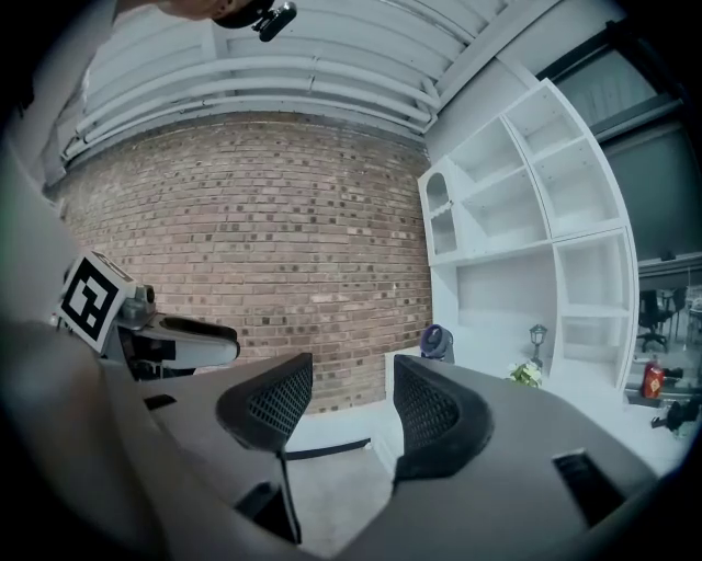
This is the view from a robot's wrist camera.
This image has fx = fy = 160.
What depth would a depth sensor at the camera report for the spot at pixel (x=224, y=232)? 796 millimetres
Which is at a greater distance from the camera, the spot at pixel (x=255, y=281) or the spot at pixel (x=454, y=266)? the spot at pixel (x=454, y=266)
In this image, is the spot at pixel (x=466, y=340) over 500 millimetres away from the camera? Write 1 for yes and 0 for no. 1
What's the spatial distance between the spot at pixel (x=454, y=266) and the spot at pixel (x=352, y=412)? 1199 millimetres
Determine whether the spot at pixel (x=445, y=182) is located at a distance greater than 1500 millimetres from the camera. Write 1 for yes and 0 for no. 0
What's the distance to the spot at pixel (x=352, y=412) from the camera position? 868 millimetres
If I drew a straight line from the spot at pixel (x=445, y=182) to the spot at pixel (x=272, y=196), how long would it be? 1038 millimetres
